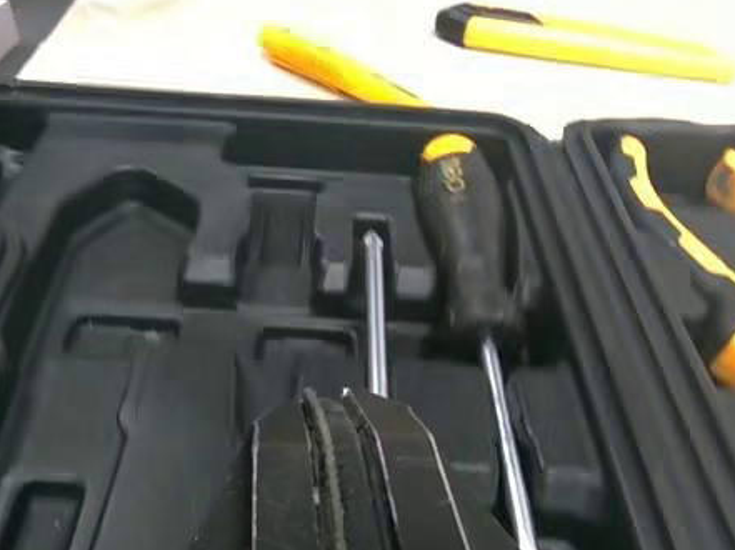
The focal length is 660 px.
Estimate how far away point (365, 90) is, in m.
0.271
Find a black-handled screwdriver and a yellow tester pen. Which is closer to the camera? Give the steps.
Black-handled screwdriver: pixel (459, 205), depth ~ 18.1 cm
Yellow tester pen: pixel (477, 27), depth ~ 31.1 cm
Compare the depths: 18.1 < 31.1
Closer to the camera: black-handled screwdriver
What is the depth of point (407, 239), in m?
0.182
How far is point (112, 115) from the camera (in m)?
0.215
